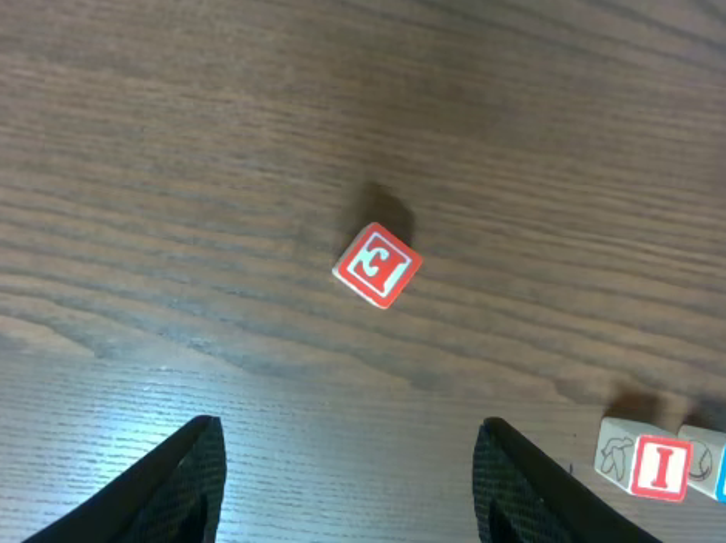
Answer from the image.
Is the red-framed cube @ [377, 266] within 17 mm of the gripper's line of approach?
(a) No
(b) Yes
Answer:
a
How far ahead, along the approach direction, is the red-framed cube @ [377, 266] from the gripper fingers?
(a) 97 mm
(b) 269 mm
(c) 192 mm
(d) 136 mm
Answer:
d
